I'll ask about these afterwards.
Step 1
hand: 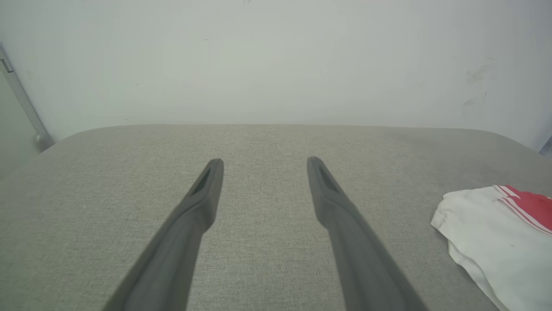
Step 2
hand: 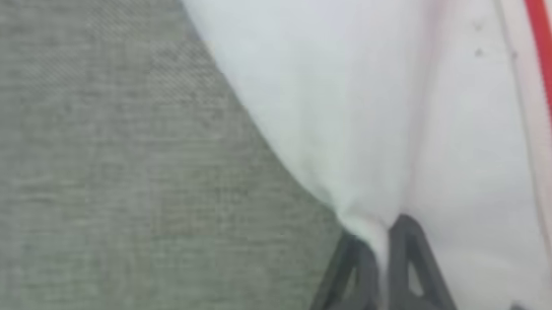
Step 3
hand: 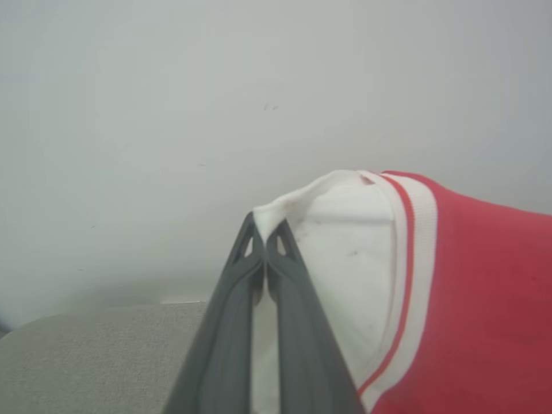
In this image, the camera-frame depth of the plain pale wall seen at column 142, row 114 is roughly 403 mm.
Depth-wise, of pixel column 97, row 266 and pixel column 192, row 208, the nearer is pixel column 192, row 208.
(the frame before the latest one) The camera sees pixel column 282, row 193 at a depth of 106 mm.
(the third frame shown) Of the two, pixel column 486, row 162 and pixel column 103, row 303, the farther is pixel column 103, row 303.
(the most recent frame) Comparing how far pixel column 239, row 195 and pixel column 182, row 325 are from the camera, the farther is pixel column 239, row 195.
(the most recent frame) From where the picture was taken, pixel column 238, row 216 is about 504 mm away.
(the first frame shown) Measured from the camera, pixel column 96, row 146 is 382 mm away.
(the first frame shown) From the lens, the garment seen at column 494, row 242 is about 206 mm away.
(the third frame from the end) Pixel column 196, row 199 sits 76 mm from the camera.
